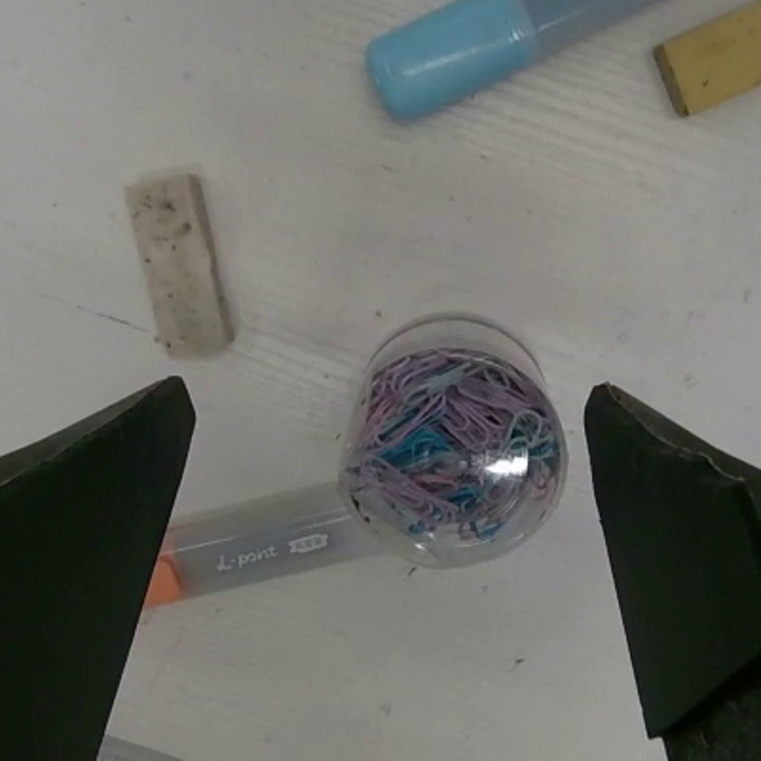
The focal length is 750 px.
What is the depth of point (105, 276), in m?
0.238
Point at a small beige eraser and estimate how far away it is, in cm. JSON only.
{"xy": [171, 224], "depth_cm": 22.2}
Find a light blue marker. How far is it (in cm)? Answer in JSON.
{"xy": [469, 44], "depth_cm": 20.2}
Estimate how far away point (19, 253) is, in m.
0.237
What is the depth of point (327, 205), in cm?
23.0
